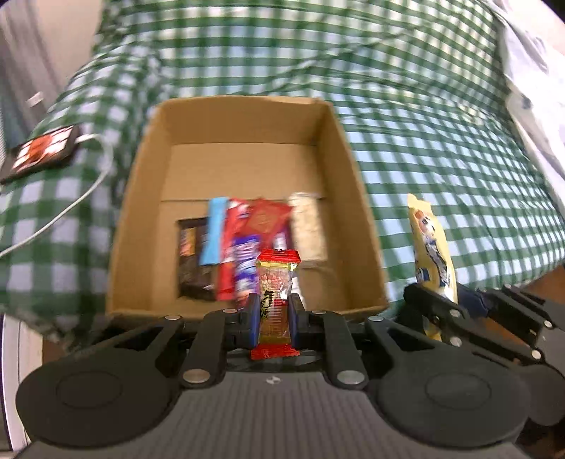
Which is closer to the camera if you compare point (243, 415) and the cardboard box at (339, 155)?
point (243, 415)
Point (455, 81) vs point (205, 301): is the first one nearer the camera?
no
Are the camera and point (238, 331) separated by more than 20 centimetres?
no
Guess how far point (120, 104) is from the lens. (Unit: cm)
approximately 37.0 centimetres
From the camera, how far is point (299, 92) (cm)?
approximately 58.7 centimetres
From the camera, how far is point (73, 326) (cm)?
approximately 22.1 centimetres
